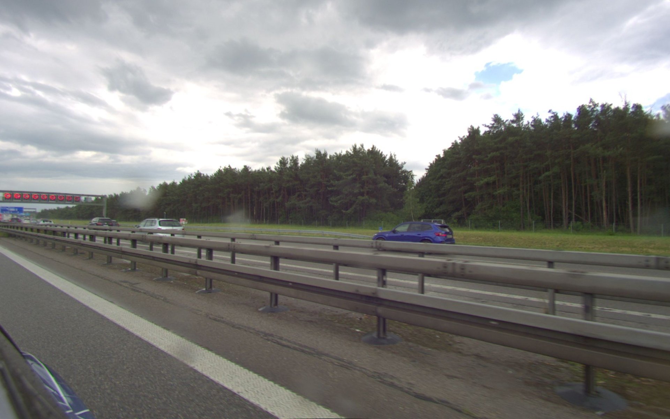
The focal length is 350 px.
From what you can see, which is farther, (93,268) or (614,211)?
(614,211)

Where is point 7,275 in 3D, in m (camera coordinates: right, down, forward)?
(-8.45, 1.71, 9.13)

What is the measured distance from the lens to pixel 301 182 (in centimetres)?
7712

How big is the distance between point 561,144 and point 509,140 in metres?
5.43

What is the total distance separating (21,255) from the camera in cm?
1416

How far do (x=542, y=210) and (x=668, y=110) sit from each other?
58.2 ft

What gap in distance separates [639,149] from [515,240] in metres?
40.9

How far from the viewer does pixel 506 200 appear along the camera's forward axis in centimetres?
5177

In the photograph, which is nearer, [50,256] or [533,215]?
[50,256]

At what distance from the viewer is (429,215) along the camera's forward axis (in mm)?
59410

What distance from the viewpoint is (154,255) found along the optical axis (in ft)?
45.2

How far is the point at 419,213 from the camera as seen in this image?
170ft

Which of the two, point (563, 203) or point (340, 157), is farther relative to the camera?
point (340, 157)

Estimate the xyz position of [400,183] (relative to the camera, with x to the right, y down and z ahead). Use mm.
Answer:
(14391, -4904, 71241)

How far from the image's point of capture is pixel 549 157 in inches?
1601

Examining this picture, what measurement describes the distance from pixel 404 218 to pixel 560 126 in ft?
93.0

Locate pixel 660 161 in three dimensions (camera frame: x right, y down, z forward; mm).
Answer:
(35519, -4859, 37359)

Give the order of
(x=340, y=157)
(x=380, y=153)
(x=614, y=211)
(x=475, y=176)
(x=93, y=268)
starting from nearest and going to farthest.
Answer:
(x=93, y=268) < (x=614, y=211) < (x=475, y=176) < (x=340, y=157) < (x=380, y=153)

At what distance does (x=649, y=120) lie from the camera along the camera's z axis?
35466 millimetres

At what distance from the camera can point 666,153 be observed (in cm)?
3911

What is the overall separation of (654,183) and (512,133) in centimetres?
1442

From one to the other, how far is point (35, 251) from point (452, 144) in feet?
166

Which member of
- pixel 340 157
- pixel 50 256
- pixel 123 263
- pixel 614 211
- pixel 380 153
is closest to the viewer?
pixel 123 263
